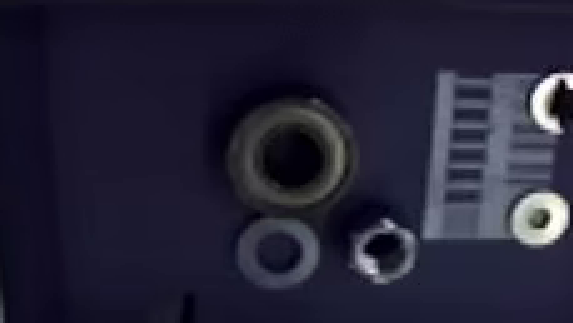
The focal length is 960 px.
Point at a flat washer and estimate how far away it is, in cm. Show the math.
Position in the image: (273, 256)
Edges: (236, 254), (319, 254)
Apparent span = 319 - 236 = 83 px
Actual span: about 2.3 cm
Depth = focal length * actual span / apparent span = 960 * 2.3 / 83 = 26.6 cm
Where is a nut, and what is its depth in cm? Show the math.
Position in the image: (381, 251)
Edges: (355, 235), (411, 268)
Apparent span = sqrt((411 - 355)^2 + (268 - 235)^2) = 65 px
Actual span: about 1.8 cm
Depth = focal length * actual span / apparent span = 960 * 1.8 / 65 = 26.6 cm
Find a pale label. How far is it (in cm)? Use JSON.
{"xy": [471, 151], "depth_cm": 26.1}
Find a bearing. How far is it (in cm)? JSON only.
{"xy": [294, 156], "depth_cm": 25.8}
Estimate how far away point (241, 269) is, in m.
0.271
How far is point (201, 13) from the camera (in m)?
0.245
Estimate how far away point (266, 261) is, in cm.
27.3
